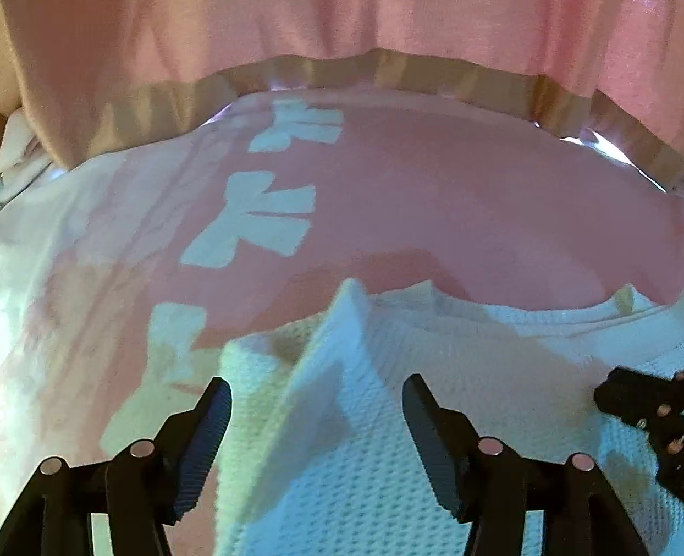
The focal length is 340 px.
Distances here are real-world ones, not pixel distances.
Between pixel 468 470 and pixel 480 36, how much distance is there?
1.325ft

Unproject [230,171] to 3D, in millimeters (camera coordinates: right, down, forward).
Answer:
(-106, -104, 304)

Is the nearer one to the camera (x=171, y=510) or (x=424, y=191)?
(x=171, y=510)

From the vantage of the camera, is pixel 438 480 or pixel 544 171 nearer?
pixel 438 480

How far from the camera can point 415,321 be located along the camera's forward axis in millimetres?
198

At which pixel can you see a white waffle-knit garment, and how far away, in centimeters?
(371,484), 12.8 centimeters

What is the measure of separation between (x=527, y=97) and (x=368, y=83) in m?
0.213

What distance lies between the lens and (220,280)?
23.2 cm

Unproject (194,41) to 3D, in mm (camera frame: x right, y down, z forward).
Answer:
(-142, -242, 257)

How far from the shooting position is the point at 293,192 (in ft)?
0.936

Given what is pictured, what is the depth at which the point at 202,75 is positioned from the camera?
0.295m

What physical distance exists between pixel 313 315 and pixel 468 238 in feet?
0.468

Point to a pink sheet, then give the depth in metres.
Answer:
[454,209], 0.277 metres

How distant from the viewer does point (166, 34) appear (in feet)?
0.794

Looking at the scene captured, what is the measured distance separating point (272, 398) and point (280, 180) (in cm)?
20.7

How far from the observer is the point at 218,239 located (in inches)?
10.02

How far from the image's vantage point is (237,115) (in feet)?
1.178

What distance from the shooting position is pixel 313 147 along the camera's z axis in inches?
12.79

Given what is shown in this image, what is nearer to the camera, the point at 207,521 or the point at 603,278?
the point at 207,521
